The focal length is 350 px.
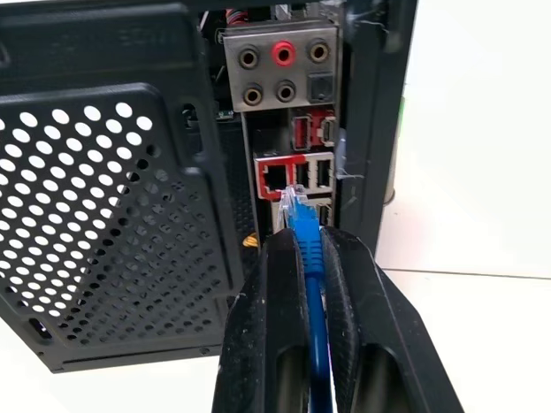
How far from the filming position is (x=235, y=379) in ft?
0.183

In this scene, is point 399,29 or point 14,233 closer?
point 399,29

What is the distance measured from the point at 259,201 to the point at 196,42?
6.6cm

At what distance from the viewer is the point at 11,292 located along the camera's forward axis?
6.26 inches

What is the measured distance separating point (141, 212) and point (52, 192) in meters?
0.033

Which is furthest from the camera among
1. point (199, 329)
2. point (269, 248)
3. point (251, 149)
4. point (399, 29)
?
point (199, 329)

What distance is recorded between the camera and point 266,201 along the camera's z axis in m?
0.150

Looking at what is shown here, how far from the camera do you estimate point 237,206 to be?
0.148 m

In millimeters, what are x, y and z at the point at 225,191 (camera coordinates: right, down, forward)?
(-20, -6, 139)

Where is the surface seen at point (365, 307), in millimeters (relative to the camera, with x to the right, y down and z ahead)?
(16, 18, 63)

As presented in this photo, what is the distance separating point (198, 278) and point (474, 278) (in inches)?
7.37

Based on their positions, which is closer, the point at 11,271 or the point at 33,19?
the point at 33,19

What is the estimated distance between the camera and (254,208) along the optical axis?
0.480 feet

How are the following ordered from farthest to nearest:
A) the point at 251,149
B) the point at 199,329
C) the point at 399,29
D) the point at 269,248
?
the point at 199,329 > the point at 251,149 > the point at 399,29 > the point at 269,248

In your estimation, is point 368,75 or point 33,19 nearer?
point 33,19

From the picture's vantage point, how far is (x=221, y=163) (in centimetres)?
13.1

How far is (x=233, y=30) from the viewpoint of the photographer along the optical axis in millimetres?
107

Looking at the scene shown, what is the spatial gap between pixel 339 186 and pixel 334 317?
83mm

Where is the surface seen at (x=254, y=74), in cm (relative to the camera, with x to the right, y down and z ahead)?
(-0.7, -4.2, 11.2)

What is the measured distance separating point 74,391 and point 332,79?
0.223 metres

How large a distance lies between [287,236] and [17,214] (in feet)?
0.375

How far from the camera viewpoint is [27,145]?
11.7 cm

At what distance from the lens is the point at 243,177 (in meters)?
0.142
